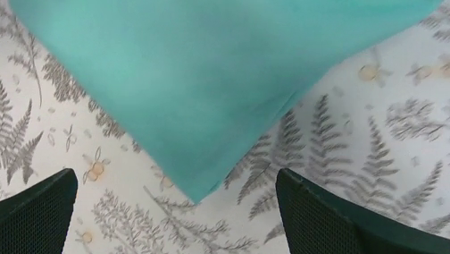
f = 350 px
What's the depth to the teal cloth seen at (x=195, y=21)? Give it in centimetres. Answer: 22.2 cm
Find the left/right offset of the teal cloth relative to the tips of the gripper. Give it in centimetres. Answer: right: 1.1 cm
